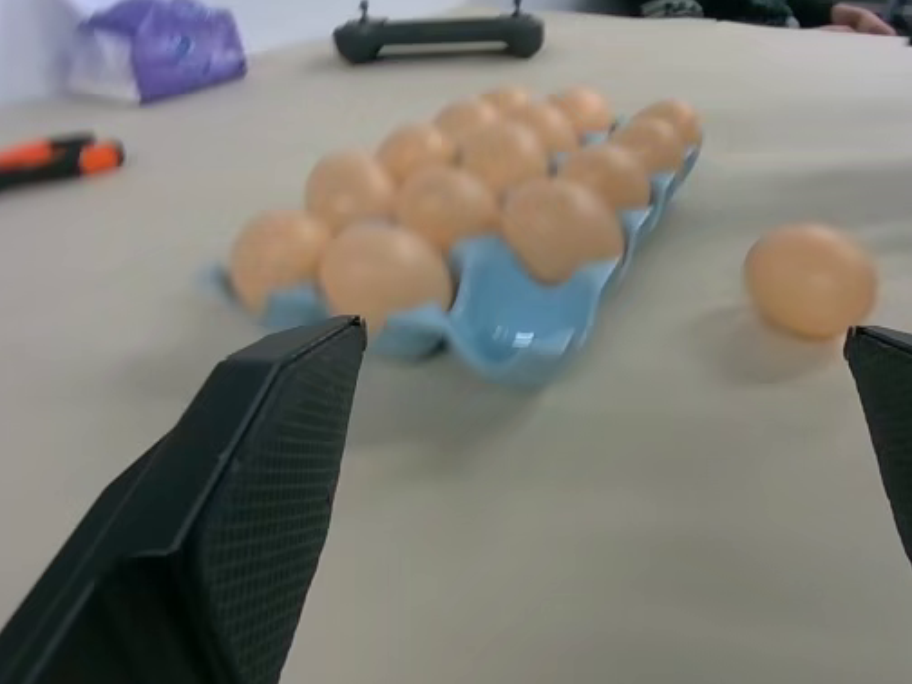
So how far away from us is the pale orange egg at (277, 250) in this picture (millimetres)? Number only.
243
The pale orange egg at (277, 250) — how wide is it in reality (millimetres)? Number only.
37
